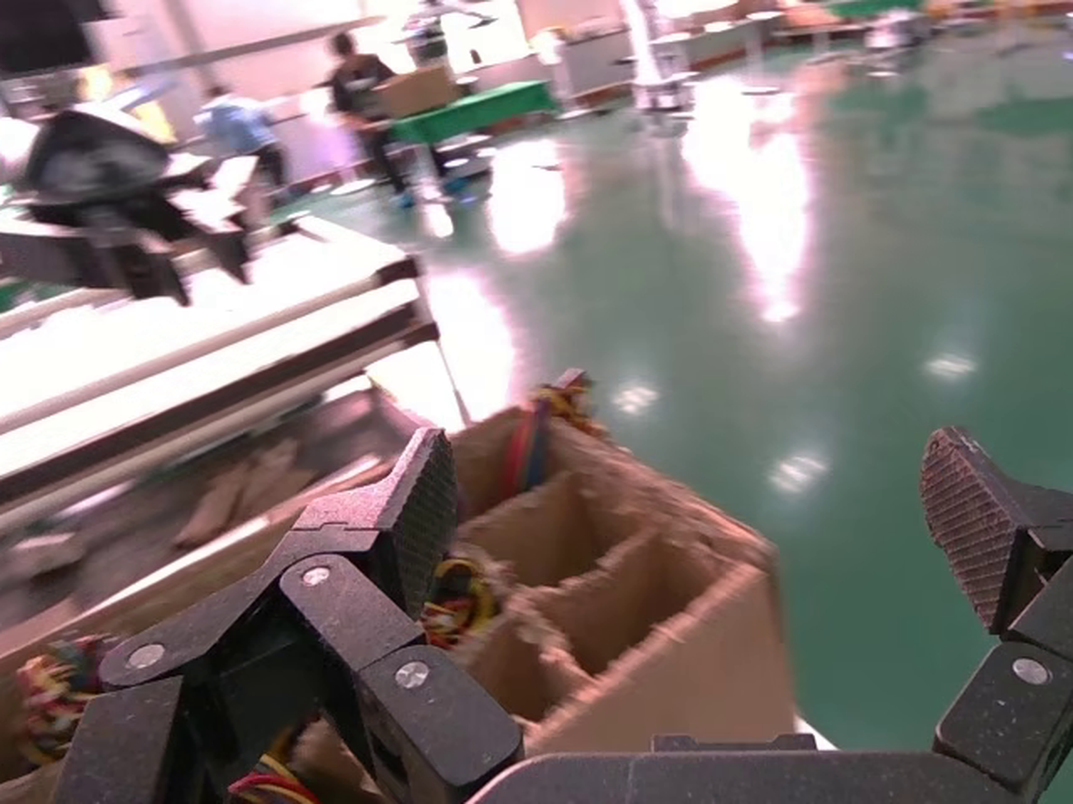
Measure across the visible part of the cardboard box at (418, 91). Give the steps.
Real size ~ 56.2 cm
Edge pixels: (381, 103), (452, 81)
Size in pixels = sqrt((452 - 381)**2 + (103 - 81)**2) = 74 px
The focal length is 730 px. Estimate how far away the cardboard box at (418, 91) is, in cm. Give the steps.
Depth = focal length * real size / size in pixels = 730 * 56.2 / 74 = 554.4 cm
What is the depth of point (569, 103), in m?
6.382
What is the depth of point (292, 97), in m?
5.686
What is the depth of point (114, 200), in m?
0.346
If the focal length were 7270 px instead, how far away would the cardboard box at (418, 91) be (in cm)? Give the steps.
Depth = focal length * real size / size in pixels = 7270 * 56.2 / 74 = 5521.3 cm
